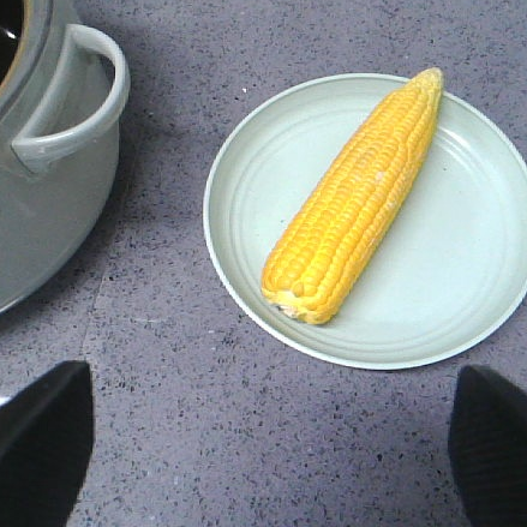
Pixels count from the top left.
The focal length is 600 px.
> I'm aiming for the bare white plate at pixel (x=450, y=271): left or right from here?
Right
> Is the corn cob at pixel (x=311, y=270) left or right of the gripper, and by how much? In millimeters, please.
Right: 19 mm
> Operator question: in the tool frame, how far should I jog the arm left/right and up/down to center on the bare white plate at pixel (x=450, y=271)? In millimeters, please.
Right: 103 mm, down: 62 mm
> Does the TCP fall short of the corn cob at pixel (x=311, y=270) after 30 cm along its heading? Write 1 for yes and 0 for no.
0
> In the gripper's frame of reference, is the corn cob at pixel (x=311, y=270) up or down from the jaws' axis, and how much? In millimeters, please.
Down: 45 mm
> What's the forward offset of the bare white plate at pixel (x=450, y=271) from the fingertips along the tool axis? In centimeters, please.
22.1 cm
